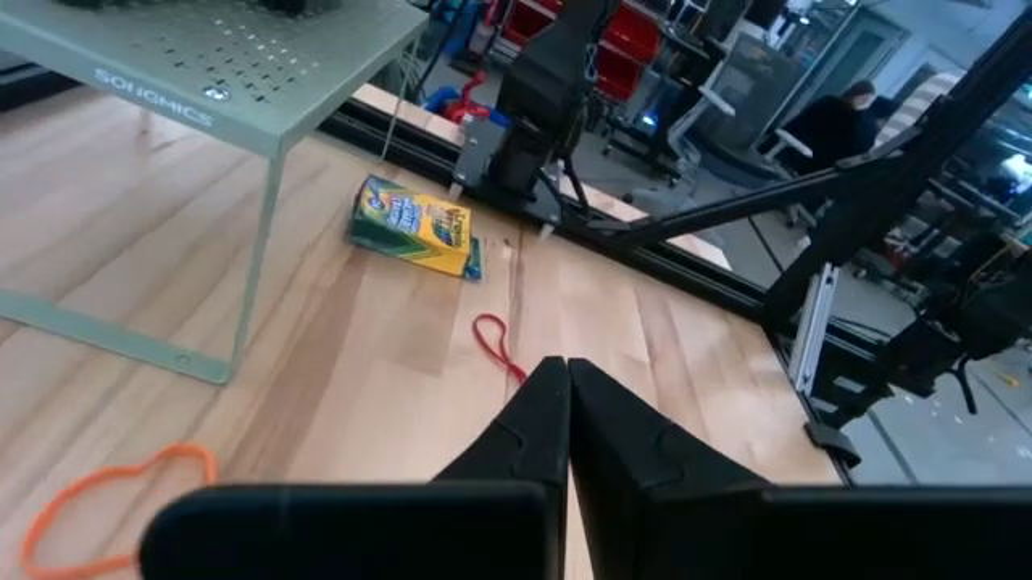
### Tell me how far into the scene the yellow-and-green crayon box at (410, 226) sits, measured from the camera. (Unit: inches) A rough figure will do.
17 in

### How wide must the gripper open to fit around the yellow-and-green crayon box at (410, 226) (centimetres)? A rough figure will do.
10 cm

